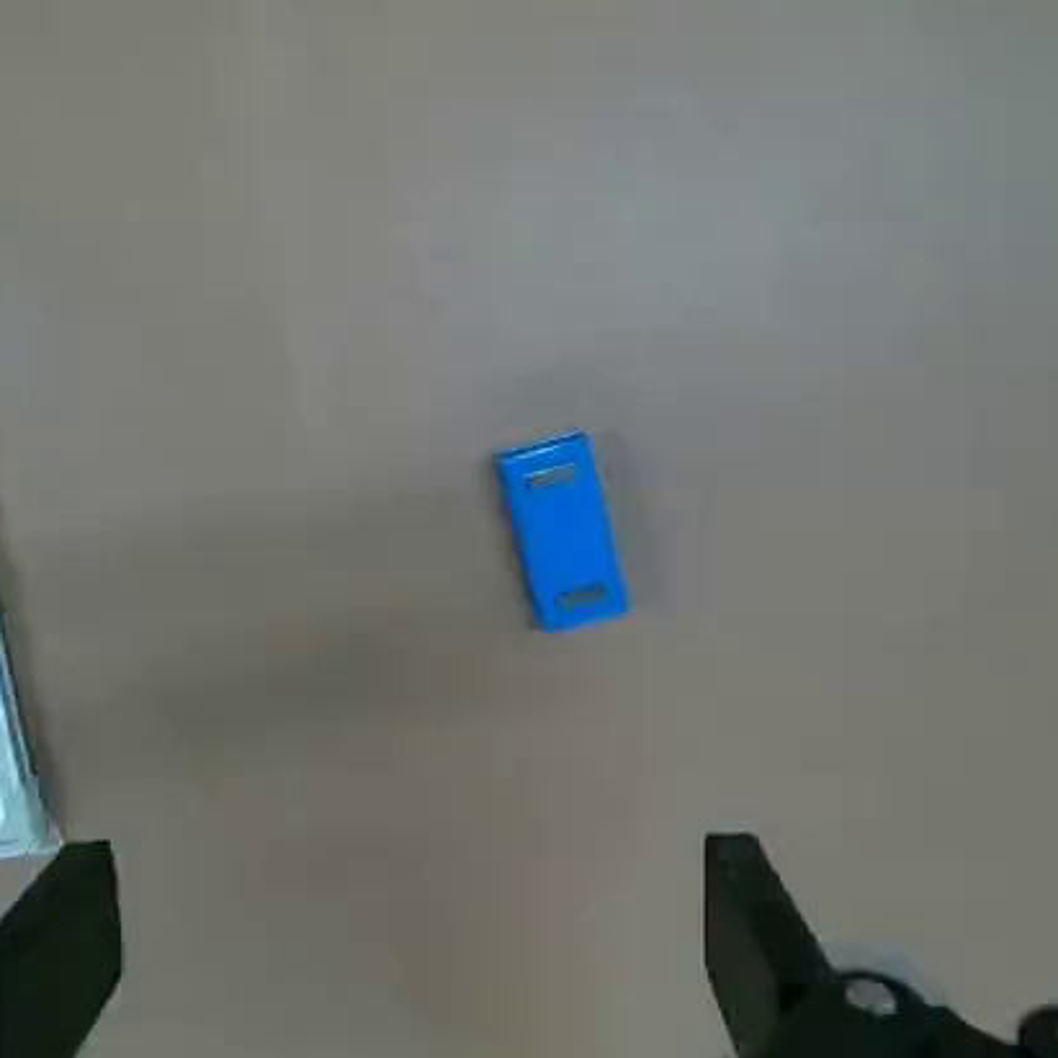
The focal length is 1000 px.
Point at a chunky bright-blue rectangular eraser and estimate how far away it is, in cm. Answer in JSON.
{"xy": [549, 477], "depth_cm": 56.8}
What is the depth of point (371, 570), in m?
0.61
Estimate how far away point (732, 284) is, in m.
0.58
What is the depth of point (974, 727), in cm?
61.3
